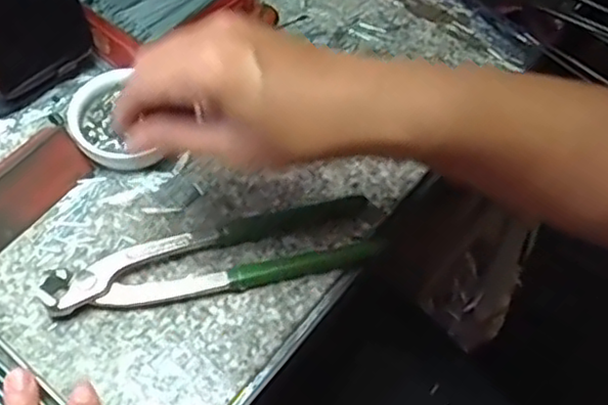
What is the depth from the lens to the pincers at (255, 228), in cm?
41.3
